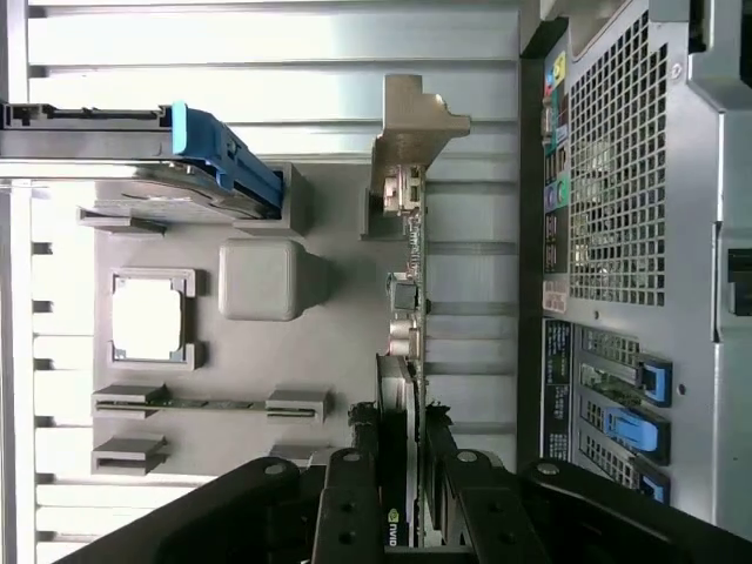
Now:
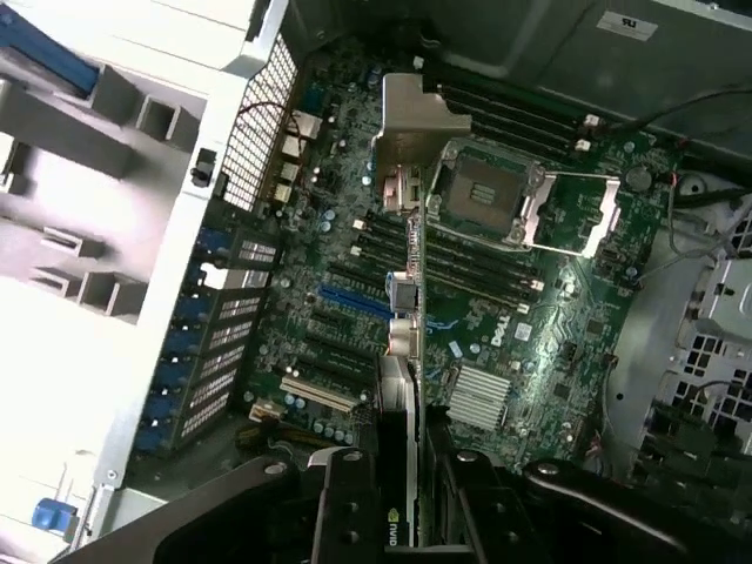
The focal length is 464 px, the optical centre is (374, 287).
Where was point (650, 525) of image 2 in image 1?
on the gripper
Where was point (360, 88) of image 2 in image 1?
hidden
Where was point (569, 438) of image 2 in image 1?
out of view
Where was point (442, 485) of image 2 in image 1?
on the gripper
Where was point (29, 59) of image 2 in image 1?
[242, 193]
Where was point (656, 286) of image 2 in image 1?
out of view
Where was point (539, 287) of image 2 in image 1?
out of view
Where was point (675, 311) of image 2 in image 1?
out of view
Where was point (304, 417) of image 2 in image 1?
hidden
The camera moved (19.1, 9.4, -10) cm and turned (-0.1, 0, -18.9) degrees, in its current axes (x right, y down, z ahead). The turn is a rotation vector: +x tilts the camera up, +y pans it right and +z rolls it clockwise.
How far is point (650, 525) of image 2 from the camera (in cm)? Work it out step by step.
Same point in image 1: it moves with the camera, so can't triangulate
Depth ≈ 8.0 cm
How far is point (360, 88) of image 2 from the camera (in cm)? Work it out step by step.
Same point in image 1: hidden, so can't triangulate
Depth ≈ 37.9 cm
